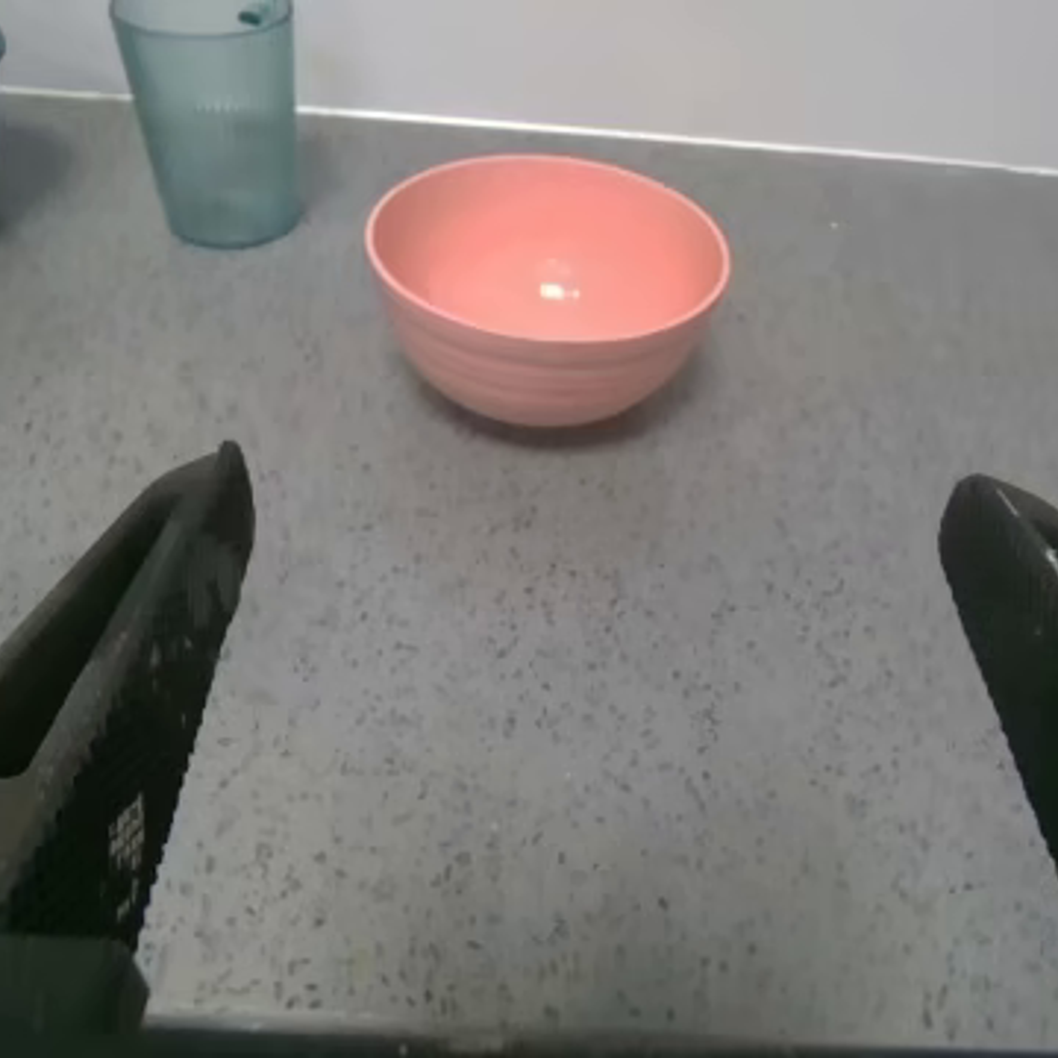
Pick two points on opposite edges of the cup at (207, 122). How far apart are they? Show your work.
Actual size ≈ 7.3 cm
Edges: (141, 126), (294, 119)
Size in pixels = √((294 - 141)² + (126 - 119)²) = 153 px
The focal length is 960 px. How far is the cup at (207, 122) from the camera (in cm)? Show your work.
Depth = focal length · actual size / size in pixels = 960 · 7.3 / 153 = 45.8 cm
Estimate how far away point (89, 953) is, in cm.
6.3
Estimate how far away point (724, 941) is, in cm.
26.2
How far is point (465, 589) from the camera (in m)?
0.35
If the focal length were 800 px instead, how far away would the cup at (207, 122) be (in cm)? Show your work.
Depth = focal length · actual size / size in pixels = 800 · 7.3 / 153 = 38.2 cm
